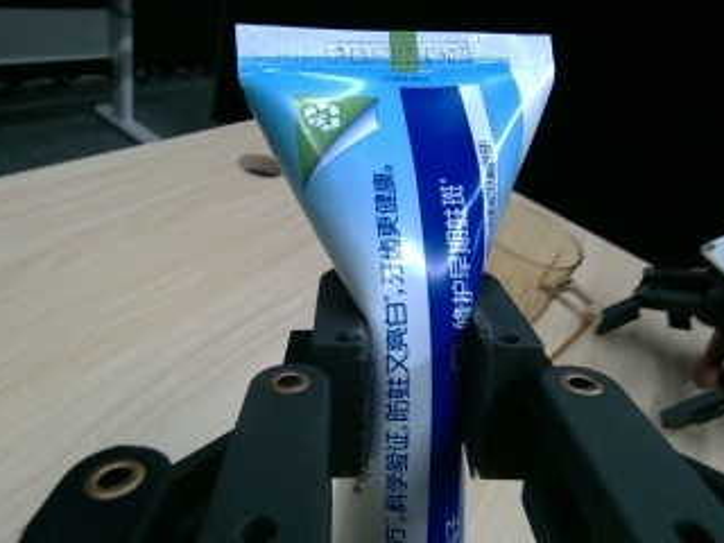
Q1. Compare the tube located at (415,204) with the spot at (102,324): which one is closer to the camera?
A) the spot at (102,324)
B) the tube located at (415,204)
A1. B

Q2. I'm wondering how far the spot at (356,440) is from the tube located at (415,204).
A) 5.8 in
B) 11.1 in
C) 3.1 in
D) 1.6 in
A2. D

Q3. So which is further, the spot at (718,286) or the spot at (356,440)?
A) the spot at (356,440)
B) the spot at (718,286)
A3. B

